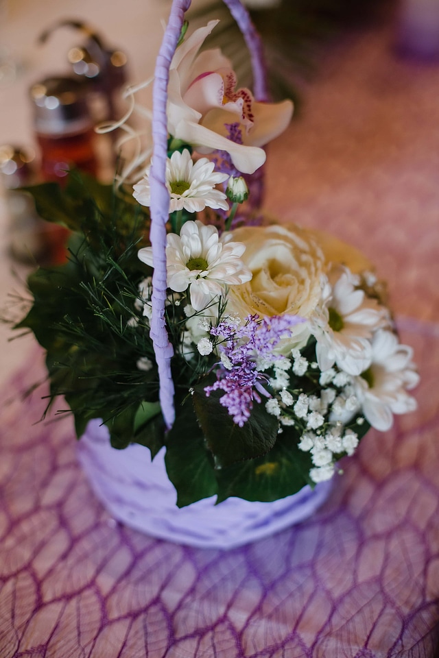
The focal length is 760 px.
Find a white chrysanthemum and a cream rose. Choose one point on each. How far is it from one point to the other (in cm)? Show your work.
White chrysanthemum: pixel (202, 262), depth: about 37.0 cm
Cream rose: pixel (279, 274), depth: about 40.5 cm
Difference in the image plane: about 4.1 cm
Depth difference = 40.5 - 37.0 = 3.5 cm
Straight-line distance = sqrt(difference in the image plane^2 + depth difference^2) = sqrt(4.1^2 + 3.5^2) = 5.4 cm
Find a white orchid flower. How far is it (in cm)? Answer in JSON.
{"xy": [219, 105], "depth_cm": 38.0}
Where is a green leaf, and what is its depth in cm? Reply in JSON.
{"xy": [189, 458], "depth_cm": 39.2}
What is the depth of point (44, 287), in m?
0.436
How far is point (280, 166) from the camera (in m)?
0.864
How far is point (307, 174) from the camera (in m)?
0.845
